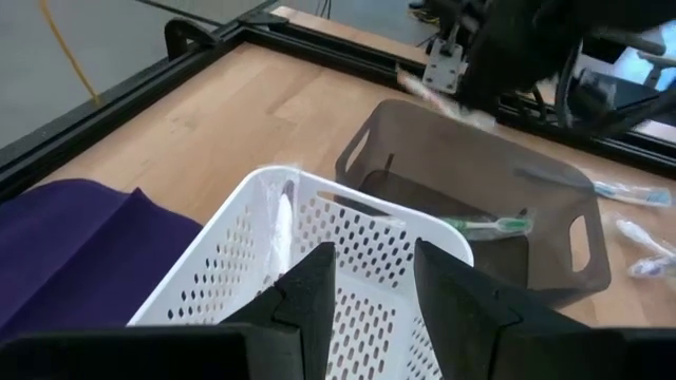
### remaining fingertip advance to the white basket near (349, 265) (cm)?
Roughly 13.3 cm

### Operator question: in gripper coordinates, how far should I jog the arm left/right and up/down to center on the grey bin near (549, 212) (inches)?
7.2 in right; 2.7 in down

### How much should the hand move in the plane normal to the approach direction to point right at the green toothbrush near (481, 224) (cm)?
12.2 cm right; 8.2 cm down

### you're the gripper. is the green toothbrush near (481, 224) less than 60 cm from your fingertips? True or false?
True

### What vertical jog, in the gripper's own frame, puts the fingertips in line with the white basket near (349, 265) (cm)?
8.7 cm down

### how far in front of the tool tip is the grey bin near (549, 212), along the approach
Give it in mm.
Roughly 193 mm

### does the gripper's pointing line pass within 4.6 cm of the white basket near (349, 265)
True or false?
False

